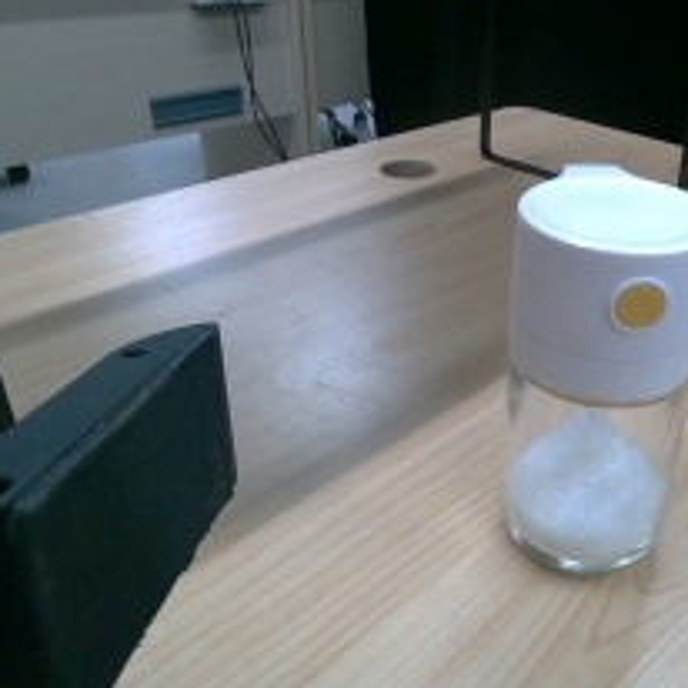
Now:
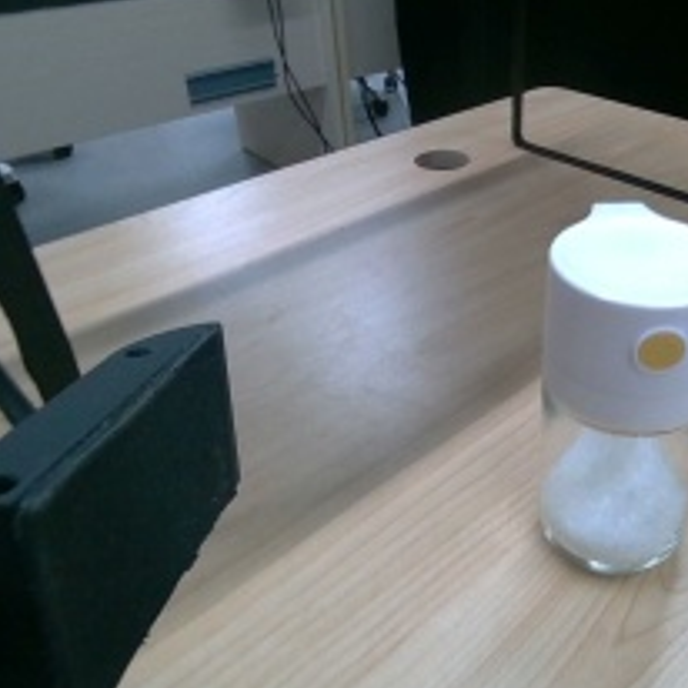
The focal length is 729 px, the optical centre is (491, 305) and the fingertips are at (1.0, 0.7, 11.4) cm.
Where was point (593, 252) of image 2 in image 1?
[566, 202]
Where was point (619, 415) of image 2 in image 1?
[593, 383]
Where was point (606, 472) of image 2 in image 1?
[577, 461]
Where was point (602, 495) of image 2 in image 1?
[574, 486]
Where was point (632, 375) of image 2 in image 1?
[609, 334]
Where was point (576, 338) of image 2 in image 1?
[546, 293]
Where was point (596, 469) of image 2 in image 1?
[566, 458]
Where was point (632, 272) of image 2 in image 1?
[608, 220]
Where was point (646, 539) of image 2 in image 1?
[621, 532]
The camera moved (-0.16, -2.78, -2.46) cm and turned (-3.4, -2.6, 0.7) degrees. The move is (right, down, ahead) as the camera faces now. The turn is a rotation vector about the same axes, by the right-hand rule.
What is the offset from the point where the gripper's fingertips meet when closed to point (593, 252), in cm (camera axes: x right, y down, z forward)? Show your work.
In image 1: (566, 202)
Lens distortion: small
Corrected for the turn = (566, 202) rotated by (3.4, 2.6, -0.7) degrees = (599, 156)
Disparity in y = 156 − 252 = -96 px
Pixels from centre = 156 − 305 = -149 px
Depth = (focal length × move down − pixels from centre × move ahead) ÷ disparity = (729 × (-2.78) − (-149) × (-2.46)) ÷ (-96) = (-2026.62 − 366.54) ÷ (-96) = -2393.16 ÷ (-96) = 24.9 cm
Right of the camera = (x − centre x) × depth ÷ focal length = (593 − 491) × 24.9 ÷ 729 = 3.5 cm
Down from the camera = (y − centre y) × depth ÷ focal length = (252 − 305) × 24.9 ÷ 729 = -1.8 cm
Offset = (right, down, depth) − fingertips = (3.5, -1.8, 24.9) − (1.0, 0.7, 11.4) = (2.5, -2.5, 13.5) cm
Between the fingers? no
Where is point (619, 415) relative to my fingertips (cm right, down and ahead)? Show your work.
In image 1: (593, 383)
Lens distortion: small
Corrected for the turn = (593, 383) rotated by (3.4, 2.6, -0.7) degrees = (627, 338)
Disparity in y = 338 − 415 = -77 px
Pixels from centre = 338 − 305 = 33 px
Depth = (focal length × move down − pixels from centre × move ahead) ÷ disparity = (729 × (-2.78) − 33 × (-2.46)) ÷ (-77) = (-2026.62 − (-81.18)) ÷ (-77) = -1945.44 ÷ (-77) = 25.3 cm
Right of the camera = (x − centre x) × depth ÷ focal length = (619 − 491) × 25.3 ÷ 729 = 4.4 cm
Down from the camera = (y − centre y) × depth ÷ focal length = (415 − 305) × 25.3 ÷ 729 = 3.8 cm
Offset = (right, down, depth) − fingertips = (4.4, 3.8, 25.3) − (1.0, 0.7, 11.4) = (3.4, 3.1, 13.9) cm
Between the fingers? no
